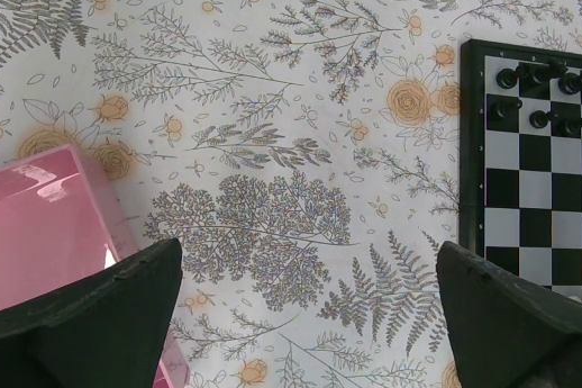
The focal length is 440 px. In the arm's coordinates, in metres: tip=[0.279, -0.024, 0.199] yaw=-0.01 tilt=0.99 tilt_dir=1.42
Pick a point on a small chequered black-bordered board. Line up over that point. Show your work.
Small chequered black-bordered board: at (569, 213)
Where the gripper would land: (254, 245)
Offset right in the image ~ 0.267 m
Offset up in the image ~ 0.031 m
Image right, in the arm's axes = (cos(yaw), sin(yaw)) = (cos(-0.01), sin(-0.01)) = (1.000, -0.010)
Image up, in the arm's axes = (-sin(yaw), cos(yaw)) = (0.010, 1.000)
Move = offset right * image right + offset up * image up = 0.267 * (1.000, -0.010) + 0.031 * (0.010, 1.000) = (0.267, 0.028) m
Target = tip + move = (0.279, -0.024) + (0.267, 0.028) = (0.546, 0.004) m
Distance to move = sqrt(0.267**2 + 0.028**2) = 0.268 m
Already lined up (within 0.02 m)? 0.268 >= 0.02, so no
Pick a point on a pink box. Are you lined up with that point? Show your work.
Pink box: at (38, 224)
Where the gripper would land: (254, 245)
Offset right in the image ~ -0.150 m
Offset up in the image ~ 0.012 m
Image right, in the arm's axes = (cos(yaw), sin(yaw)) = (cos(-0.01), sin(-0.01)) = (1.000, -0.010)
Image up, in the arm's axes = (-sin(yaw), cos(yaw)) = (0.010, 1.000)
Move = offset right * image right + offset up * image up = -0.150 * (1.000, -0.010) + 0.012 * (0.010, 1.000) = (-0.150, 0.013) m
Target = tip + move = (0.279, -0.024) + (-0.150, 0.013) = (0.129, -0.011) m
Distance to move = sqrt((-0.150)**2 + 0.013**2) = 0.151 m
Lined up (within 0.02 m)? 0.151 >= 0.02, so no
